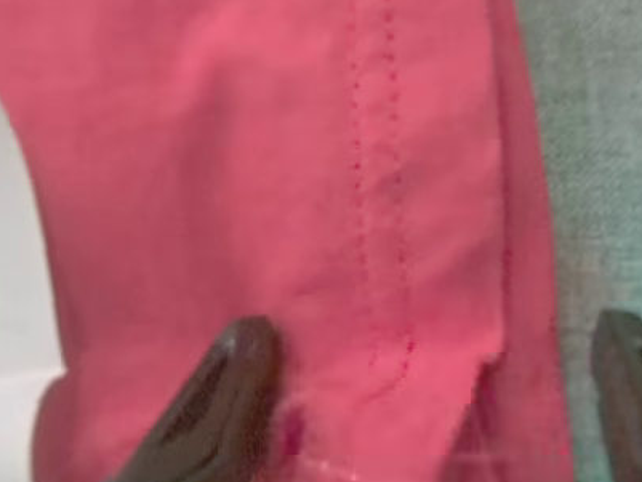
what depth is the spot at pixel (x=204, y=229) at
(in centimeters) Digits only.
10.4

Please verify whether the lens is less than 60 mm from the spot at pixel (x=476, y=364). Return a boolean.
False

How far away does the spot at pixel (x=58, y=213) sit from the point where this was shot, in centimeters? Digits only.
10.5

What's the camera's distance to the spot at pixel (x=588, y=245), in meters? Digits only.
0.101

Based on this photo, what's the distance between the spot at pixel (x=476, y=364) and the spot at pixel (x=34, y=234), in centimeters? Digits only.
5.8

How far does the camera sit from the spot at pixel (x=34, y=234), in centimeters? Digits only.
10.5

